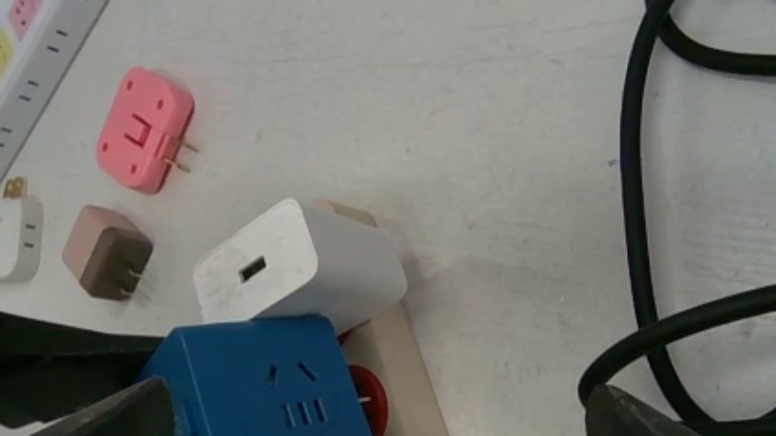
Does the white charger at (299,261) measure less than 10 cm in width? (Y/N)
Y

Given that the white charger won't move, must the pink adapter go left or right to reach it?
right

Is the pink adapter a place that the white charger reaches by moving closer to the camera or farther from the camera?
farther

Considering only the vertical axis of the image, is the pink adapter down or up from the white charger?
up

